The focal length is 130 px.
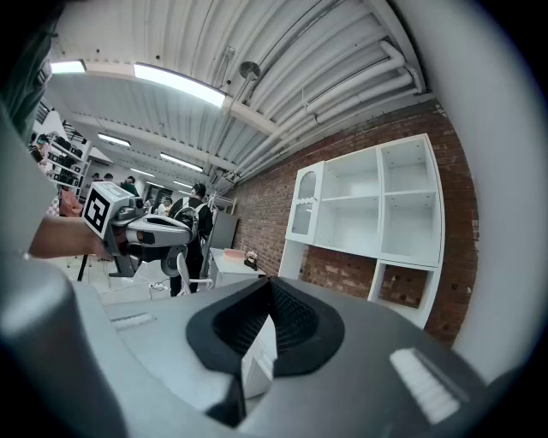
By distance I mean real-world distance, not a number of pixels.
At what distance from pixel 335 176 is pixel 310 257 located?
0.813 m

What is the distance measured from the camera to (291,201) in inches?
69.97

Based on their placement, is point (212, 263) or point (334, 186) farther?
point (212, 263)

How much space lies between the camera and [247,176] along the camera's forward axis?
11.331 ft

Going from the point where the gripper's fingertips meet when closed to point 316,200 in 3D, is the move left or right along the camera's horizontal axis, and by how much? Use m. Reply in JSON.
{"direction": "right", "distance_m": 0.352}

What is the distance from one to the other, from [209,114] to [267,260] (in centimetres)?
263.9

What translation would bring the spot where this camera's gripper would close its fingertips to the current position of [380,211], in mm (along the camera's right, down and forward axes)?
(615, -65, 494)

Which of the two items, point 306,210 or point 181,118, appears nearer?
point 306,210

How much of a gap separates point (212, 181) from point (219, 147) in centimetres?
171.8

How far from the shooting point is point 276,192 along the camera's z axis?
2.126 m

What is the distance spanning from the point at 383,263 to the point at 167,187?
20.070 feet

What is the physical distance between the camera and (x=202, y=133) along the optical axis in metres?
2.380

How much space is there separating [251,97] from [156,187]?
4.930m

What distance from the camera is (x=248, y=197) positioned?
3.065 metres

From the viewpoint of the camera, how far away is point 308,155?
170.5cm

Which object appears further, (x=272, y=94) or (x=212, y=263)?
(x=212, y=263)

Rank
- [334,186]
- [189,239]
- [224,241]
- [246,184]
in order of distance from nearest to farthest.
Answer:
[189,239], [334,186], [224,241], [246,184]

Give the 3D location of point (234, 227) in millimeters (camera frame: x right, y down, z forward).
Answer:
(-902, 341, 3085)

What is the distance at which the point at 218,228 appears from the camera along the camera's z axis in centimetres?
287.6

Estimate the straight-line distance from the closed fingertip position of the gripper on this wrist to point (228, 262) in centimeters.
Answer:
195.9

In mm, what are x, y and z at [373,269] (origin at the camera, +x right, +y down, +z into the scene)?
(744, 401, 761)

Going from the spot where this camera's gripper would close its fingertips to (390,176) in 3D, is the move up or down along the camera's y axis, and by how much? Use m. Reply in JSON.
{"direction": "up", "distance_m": 0.321}

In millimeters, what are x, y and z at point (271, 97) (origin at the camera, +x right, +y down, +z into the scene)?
(8, -1609, 1435)

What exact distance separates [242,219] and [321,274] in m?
2.253

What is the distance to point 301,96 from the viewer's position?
1.317 metres

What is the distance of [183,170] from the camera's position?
3878 millimetres

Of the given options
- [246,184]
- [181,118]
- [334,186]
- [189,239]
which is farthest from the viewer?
[246,184]
